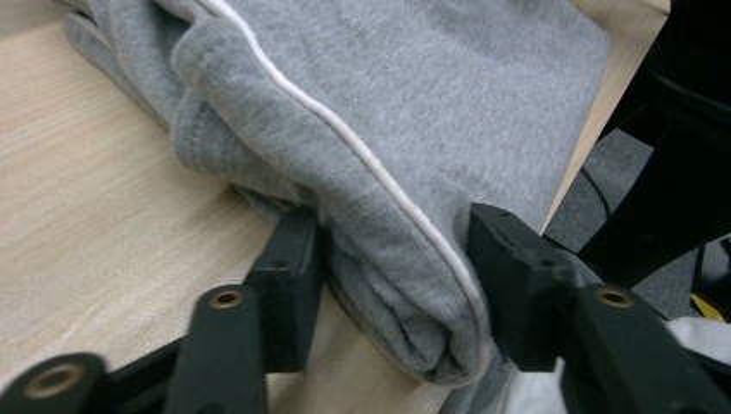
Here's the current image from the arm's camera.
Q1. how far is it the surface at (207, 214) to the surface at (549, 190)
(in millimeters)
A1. 121

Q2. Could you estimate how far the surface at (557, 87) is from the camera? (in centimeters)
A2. 18.4

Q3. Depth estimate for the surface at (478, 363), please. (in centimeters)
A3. 8.2

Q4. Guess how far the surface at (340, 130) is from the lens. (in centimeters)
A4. 8.3

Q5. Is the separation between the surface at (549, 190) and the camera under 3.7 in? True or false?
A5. False

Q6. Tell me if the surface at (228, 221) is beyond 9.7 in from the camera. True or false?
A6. False

